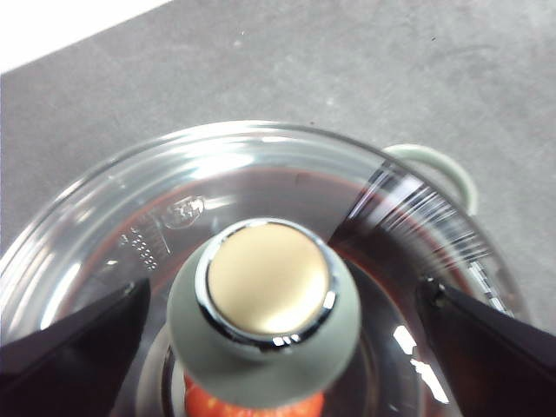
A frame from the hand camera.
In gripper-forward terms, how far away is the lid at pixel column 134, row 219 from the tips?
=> 9 cm
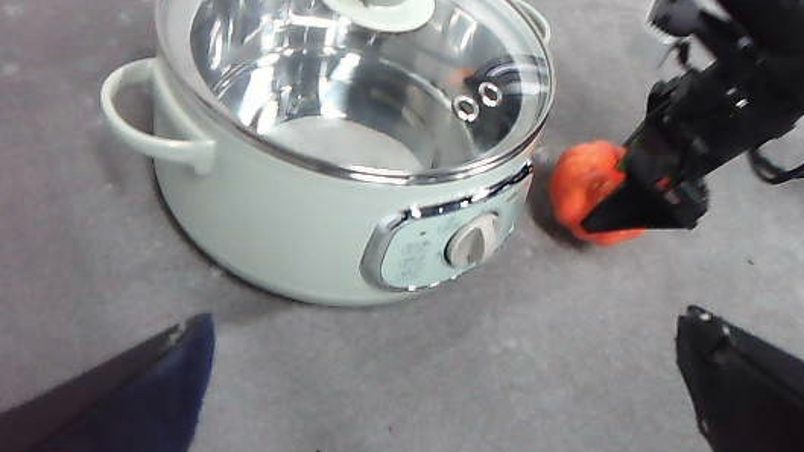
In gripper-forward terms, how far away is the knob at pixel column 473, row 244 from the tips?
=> 25 cm
